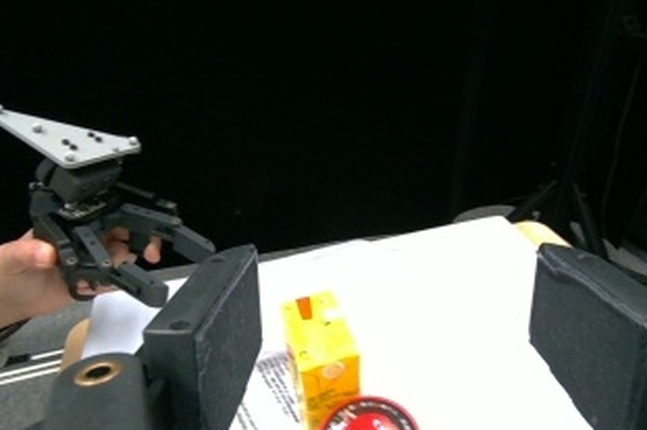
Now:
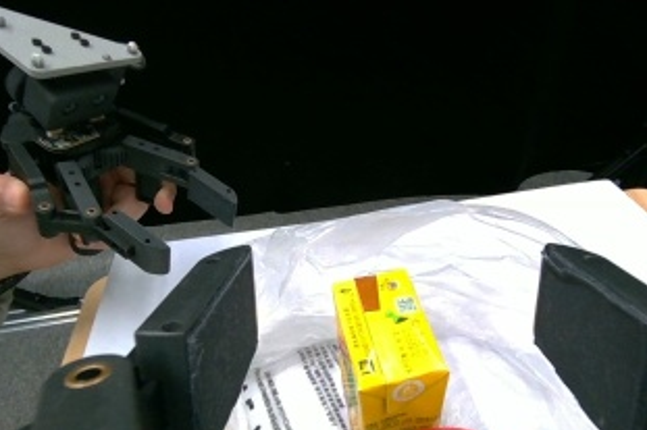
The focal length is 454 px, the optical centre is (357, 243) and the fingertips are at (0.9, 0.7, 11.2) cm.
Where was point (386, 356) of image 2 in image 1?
[318, 347]
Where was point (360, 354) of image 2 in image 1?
[301, 348]
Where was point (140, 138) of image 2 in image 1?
[134, 204]
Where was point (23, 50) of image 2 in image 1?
[56, 148]
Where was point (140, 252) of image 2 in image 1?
[145, 291]
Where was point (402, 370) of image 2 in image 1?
[329, 356]
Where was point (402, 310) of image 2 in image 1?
[329, 317]
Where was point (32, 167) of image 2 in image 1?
[59, 232]
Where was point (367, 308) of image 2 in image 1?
[304, 318]
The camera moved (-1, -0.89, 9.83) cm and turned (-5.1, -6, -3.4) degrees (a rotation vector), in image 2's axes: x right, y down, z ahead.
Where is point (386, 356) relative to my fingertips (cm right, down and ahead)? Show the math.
Match in image 1: (318, 347)
Lens distortion: small
With the camera's turn undone = (318, 347) rotated by (5.1, 6, 3.4) degrees = (361, 304)
Disparity in y = 304 - 356 = -52 px
Pixels from centre = 304 - 243 = 61 px
Depth = (focal length * move down - pixels from centre * move ahead) / disparity = (454 * (-0.89) - 61 * 9.83) / (-52) = (-404.06 - 599.63) / (-52) = -1003.69 / (-52) = 19.3 cm
Right of the camera = (x - centre x) * depth / focal length = (386 - 357) * 19.3 / 454 = 1.2 cm
Down from the camera = (y - centre y) * depth / focal length = (356 - 243) * 19.3 / 454 = 4.8 cm
From the fingertips = (right, down, depth) - fingertips = (1.2, 4.8, 19.3) - (0.9, 0.7, 11.2) = (0.3, 4.1, 8.1) cm
Between the fingers? no
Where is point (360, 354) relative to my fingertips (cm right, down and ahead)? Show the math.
Match in image 1: (301, 348)
Lens distortion: small
With the camera's turn undone = (301, 348) rotated by (5.1, 6, 3.4) degrees = (345, 304)
Disparity in y = 304 - 354 = -50 px
Pixels from centre = 304 - 243 = 61 px
Depth = (focal length * move down - pixels from centre * move ahead) / disparity = (454 * (-0.89) - 61 * 9.83) / (-50) = (-404.06 - 599.63) / (-50) = -1003.69 / (-50) = 20.1 cm
Right of the camera = (x - centre x) * depth / focal length = (360 - 357) * 20.1 / 454 = 0.1 cm
Down from the camera = (y - centre y) * depth / focal length = (354 - 243) * 20.1 / 454 = 4.9 cm
From the fingertips = (right, down, depth) - fingertips = (0.1, 4.9, 20.1) - (0.9, 0.7, 11.2) = (-0.8, 4.2, 8.9) cm
Between the fingers? no
